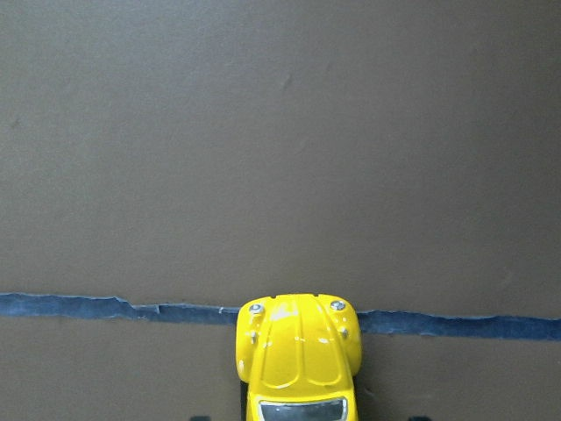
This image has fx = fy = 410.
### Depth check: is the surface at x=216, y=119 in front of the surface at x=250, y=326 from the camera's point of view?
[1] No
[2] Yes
1

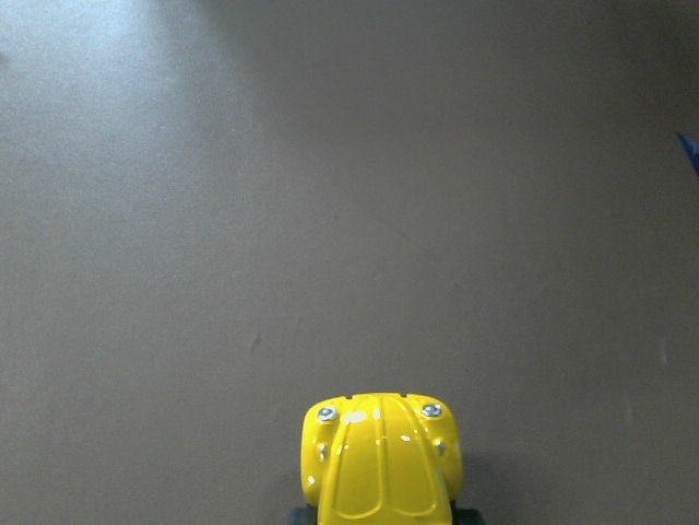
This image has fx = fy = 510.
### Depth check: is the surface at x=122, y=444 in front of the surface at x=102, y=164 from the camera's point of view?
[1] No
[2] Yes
2

